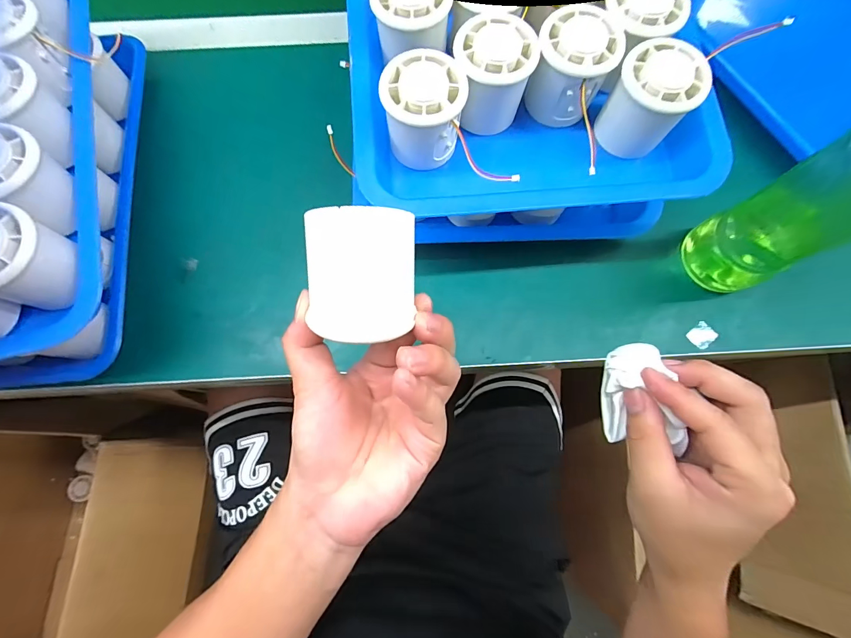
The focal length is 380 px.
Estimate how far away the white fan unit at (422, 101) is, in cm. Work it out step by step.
Edge pixels: (422, 48), (422, 170)
True span ≈ 8.7 cm
Span in pixels = 170 - 48 = 122 px
Depth = focal length · true span / span in pixels = 380 · 8.7 / 122 = 27.1 cm
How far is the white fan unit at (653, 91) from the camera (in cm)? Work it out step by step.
Edge pixels: (596, 142), (697, 48)
True span ≈ 10.1 cm
Span in pixels = √((697 - 596)² + (142 - 48)²) = 138 px
Depth = focal length · true span / span in pixels = 380 · 10.1 / 138 = 27.8 cm
